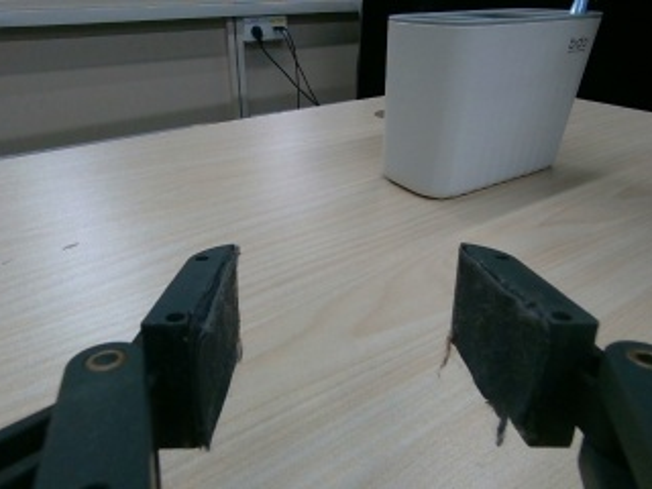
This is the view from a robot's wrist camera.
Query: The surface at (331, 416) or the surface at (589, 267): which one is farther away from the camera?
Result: the surface at (589, 267)
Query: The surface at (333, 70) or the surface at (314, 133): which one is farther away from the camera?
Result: the surface at (333, 70)
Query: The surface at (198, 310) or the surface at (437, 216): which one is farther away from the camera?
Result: the surface at (437, 216)
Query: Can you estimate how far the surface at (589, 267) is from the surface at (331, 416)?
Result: about 17.1 centimeters
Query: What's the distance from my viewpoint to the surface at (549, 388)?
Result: about 7.2 centimeters
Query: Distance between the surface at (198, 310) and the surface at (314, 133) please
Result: about 38.6 centimeters
